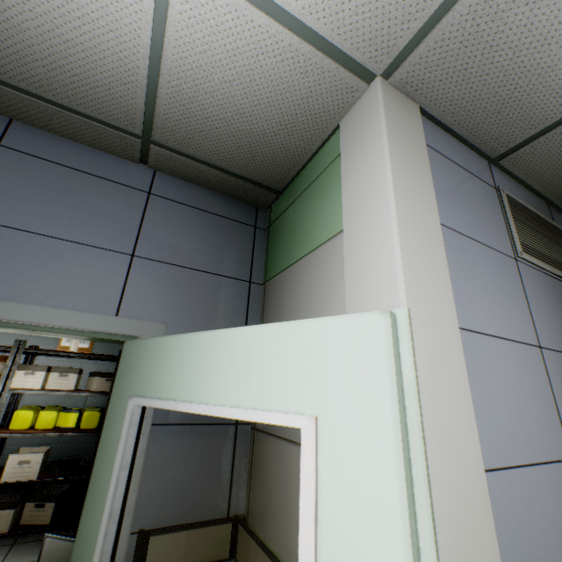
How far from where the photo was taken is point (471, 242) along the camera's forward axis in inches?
55.0

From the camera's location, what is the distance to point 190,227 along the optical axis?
205cm

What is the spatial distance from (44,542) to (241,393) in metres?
2.58

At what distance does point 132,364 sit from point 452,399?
1418mm

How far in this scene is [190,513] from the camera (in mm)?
1549

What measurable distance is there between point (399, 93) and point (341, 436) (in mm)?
1599

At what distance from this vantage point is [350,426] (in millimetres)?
707

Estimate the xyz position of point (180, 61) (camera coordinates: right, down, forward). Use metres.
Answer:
(-0.49, -1.06, 1.36)

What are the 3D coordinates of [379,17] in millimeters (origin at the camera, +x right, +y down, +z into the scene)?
(406, -1086, 1156)

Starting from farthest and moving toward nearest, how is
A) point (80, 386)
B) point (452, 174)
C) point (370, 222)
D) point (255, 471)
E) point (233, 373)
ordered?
point (80, 386)
point (255, 471)
point (452, 174)
point (370, 222)
point (233, 373)

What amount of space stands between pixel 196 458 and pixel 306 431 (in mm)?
1220

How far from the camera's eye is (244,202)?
2.35 meters

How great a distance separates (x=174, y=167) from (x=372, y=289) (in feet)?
5.51

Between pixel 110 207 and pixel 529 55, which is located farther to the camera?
pixel 110 207

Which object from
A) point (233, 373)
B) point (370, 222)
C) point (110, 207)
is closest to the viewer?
point (233, 373)

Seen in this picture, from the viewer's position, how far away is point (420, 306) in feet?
3.27

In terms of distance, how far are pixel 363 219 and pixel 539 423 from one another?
3.78 feet

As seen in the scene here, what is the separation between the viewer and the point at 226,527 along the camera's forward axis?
1566 mm

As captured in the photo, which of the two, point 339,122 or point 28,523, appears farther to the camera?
point 28,523

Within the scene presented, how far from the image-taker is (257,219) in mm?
2365

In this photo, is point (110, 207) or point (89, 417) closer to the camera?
point (110, 207)

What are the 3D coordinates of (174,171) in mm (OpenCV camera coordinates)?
(-781, -800, 2057)

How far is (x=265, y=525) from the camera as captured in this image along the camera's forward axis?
1454 millimetres
